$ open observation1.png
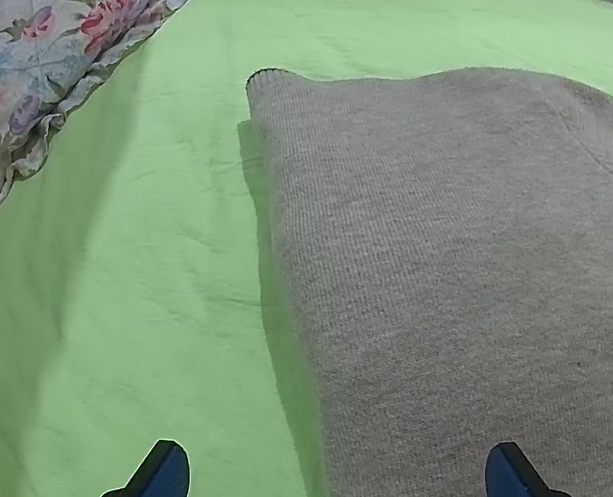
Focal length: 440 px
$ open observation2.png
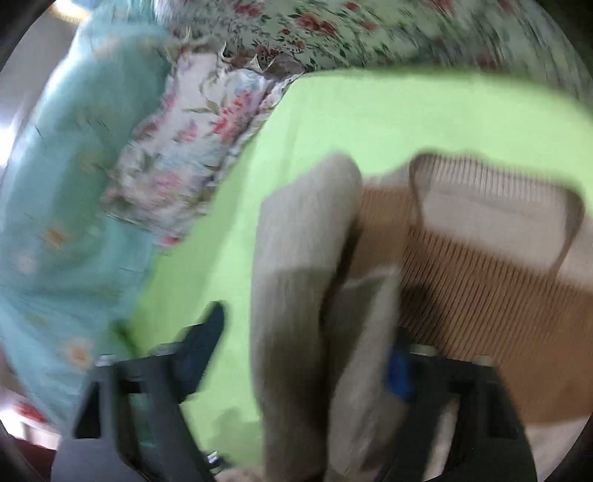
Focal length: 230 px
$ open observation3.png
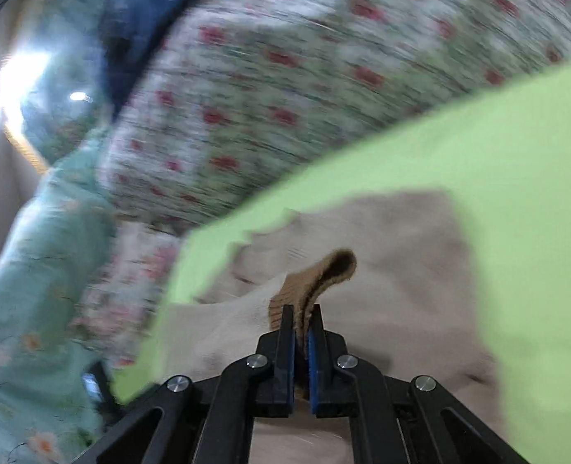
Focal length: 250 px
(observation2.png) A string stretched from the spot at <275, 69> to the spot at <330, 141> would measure 8 inches.
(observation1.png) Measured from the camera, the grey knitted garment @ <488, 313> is 6 inches away.
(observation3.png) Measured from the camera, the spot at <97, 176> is 23 inches away.
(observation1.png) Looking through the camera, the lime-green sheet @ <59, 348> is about 10 inches away.
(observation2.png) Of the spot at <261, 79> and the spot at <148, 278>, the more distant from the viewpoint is the spot at <148, 278>.
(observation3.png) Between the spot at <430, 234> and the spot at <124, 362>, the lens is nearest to the spot at <430, 234>.
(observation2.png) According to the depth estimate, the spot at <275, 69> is 11 inches from the camera.
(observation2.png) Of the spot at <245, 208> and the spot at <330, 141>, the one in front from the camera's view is the spot at <330, 141>.
